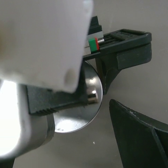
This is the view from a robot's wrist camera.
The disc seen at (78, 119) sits 2.1 centimetres from the gripper's fingertips.
